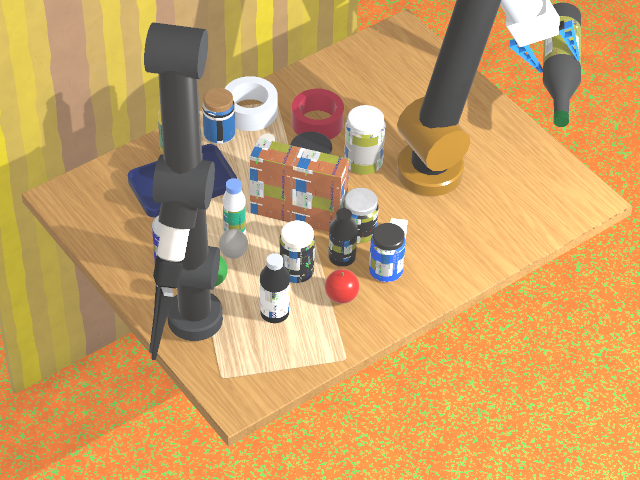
The camera is separated from the box near x=297, y=183 by 3.5 metres.
Measured from the camera, the jar near x=364, y=139 is 3.6 metres away.
The estimated distance from the box near x=297, y=183 to point x=192, y=297 is 0.3 metres.
